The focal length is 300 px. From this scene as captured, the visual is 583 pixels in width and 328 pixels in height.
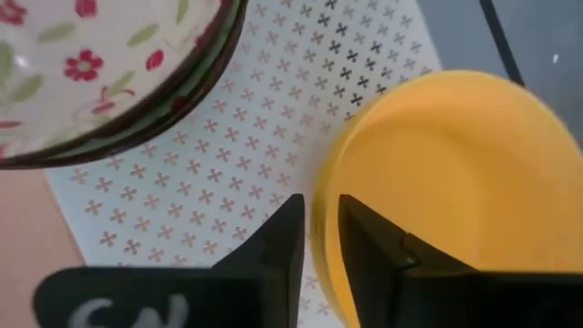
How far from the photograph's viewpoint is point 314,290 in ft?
0.506

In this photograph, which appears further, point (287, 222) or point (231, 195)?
point (231, 195)

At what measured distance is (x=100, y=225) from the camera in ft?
0.436

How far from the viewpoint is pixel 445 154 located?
164 mm

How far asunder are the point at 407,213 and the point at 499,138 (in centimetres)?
5.9

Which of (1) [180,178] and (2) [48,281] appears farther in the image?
(1) [180,178]

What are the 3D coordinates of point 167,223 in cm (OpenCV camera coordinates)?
(-5.8, 2.8, 14.1)

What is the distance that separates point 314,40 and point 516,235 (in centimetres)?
14.9

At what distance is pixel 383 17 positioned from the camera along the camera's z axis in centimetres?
17.5

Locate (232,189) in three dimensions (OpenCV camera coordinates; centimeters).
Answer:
(-2.7, 1.1, 14.4)

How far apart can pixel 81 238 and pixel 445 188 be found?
0.184 m

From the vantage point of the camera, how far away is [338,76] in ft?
0.546

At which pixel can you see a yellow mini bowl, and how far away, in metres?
(456, 181), 0.166 metres

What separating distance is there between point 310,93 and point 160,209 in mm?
96

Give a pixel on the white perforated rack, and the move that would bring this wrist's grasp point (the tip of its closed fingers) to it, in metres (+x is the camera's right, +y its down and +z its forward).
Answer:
(228, 173), offset (-0.040, -0.015, 0.035)

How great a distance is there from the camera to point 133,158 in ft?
0.457

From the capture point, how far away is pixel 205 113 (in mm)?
144

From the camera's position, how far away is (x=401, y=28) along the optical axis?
0.179 m

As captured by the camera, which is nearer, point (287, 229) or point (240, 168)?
point (287, 229)
